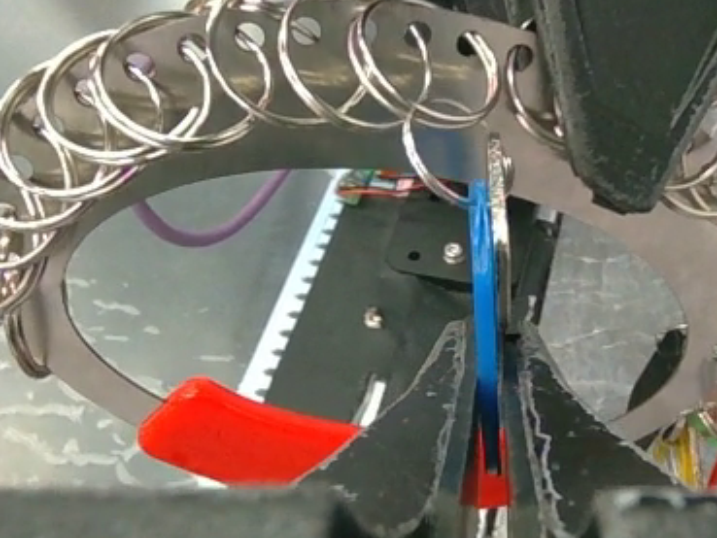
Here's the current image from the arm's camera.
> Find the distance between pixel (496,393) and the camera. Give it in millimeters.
115 millimeters
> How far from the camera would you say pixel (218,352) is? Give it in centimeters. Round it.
43 centimeters
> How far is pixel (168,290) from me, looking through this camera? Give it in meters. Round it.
0.45 meters
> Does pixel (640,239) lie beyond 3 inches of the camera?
yes
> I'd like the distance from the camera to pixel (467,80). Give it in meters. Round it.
0.12 meters
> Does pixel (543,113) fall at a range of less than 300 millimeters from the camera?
yes
